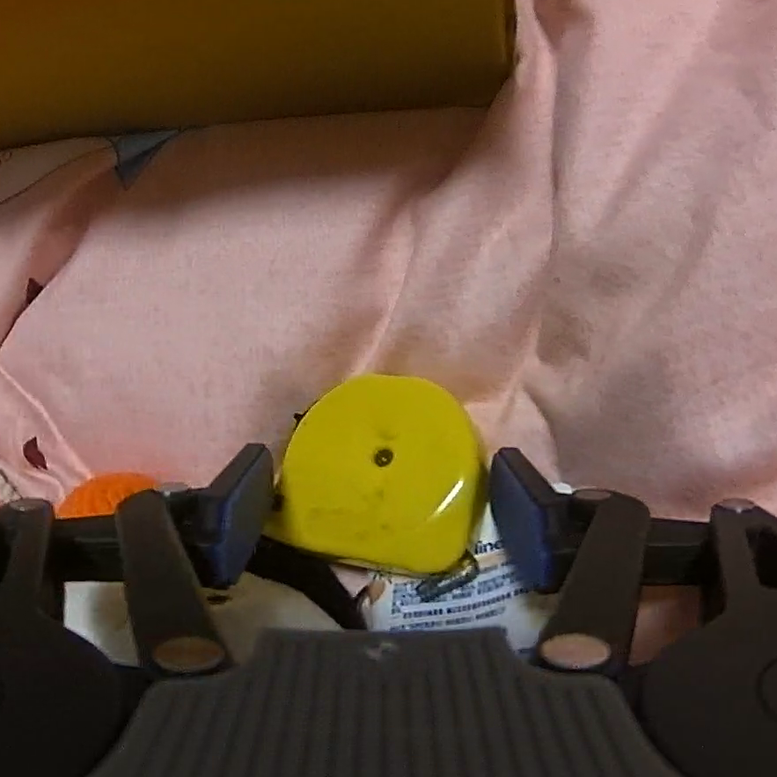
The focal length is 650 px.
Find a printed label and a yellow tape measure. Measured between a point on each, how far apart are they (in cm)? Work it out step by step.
Printed label: pixel (449, 604), depth: about 11.5 cm
Yellow tape measure: pixel (378, 480), depth: about 12.2 cm
Difference in the image plane: about 2.7 cm
Depth difference = 12.2 - 11.5 = 0.7 cm
Total distance = sqrt(difference in the image plane^2 + depth difference^2) = sqrt(2.7^2 + 0.7^2) = 2.8 cm
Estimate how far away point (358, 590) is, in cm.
12.0
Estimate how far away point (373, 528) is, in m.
0.12
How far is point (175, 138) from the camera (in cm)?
19.5
